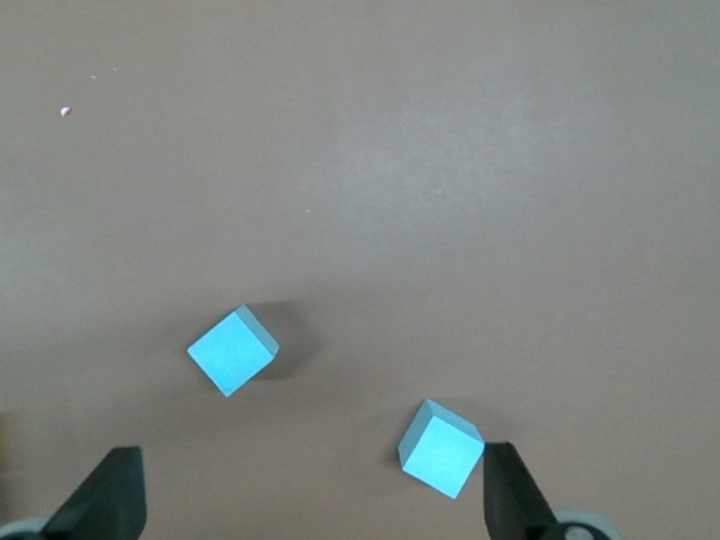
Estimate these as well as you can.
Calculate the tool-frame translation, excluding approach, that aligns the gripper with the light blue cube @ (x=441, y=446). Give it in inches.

You'd move 3.9 inches right and 7.1 inches down.

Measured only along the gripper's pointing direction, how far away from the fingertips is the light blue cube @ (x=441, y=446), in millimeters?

About 365 millimeters, forward only.

